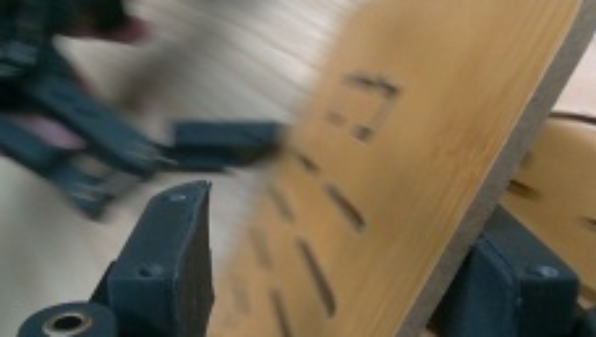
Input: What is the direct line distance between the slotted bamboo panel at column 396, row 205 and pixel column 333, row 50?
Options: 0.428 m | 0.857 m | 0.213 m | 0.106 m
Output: 0.106 m
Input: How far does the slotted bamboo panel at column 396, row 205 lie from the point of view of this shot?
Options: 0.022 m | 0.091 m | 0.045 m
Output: 0.091 m
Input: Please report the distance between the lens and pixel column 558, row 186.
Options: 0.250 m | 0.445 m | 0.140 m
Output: 0.140 m
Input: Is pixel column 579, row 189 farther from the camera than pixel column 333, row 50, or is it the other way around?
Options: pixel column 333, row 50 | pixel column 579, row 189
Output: pixel column 333, row 50
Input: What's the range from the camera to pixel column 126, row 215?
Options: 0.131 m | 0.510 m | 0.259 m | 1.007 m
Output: 0.259 m
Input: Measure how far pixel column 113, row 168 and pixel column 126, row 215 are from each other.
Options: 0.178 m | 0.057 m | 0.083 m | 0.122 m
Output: 0.083 m
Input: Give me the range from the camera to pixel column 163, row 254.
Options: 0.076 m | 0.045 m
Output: 0.076 m
